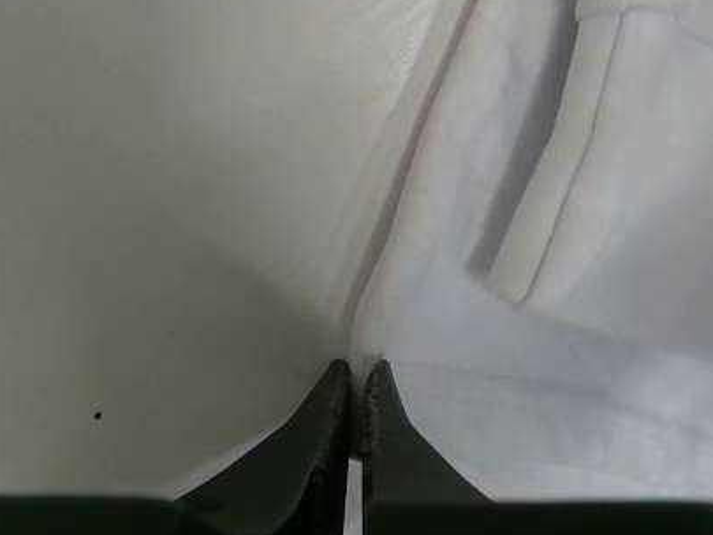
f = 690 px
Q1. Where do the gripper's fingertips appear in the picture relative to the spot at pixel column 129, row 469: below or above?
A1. In the picture, the gripper's fingertips are above the spot at pixel column 129, row 469.

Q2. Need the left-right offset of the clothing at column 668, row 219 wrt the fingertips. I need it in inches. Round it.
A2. Estimate: 3 inches right.

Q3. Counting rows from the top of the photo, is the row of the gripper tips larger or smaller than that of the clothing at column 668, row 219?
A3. The row number is larger for the gripper tips.

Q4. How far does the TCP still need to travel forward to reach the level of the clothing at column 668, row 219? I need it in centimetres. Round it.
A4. Estimated 5 centimetres.

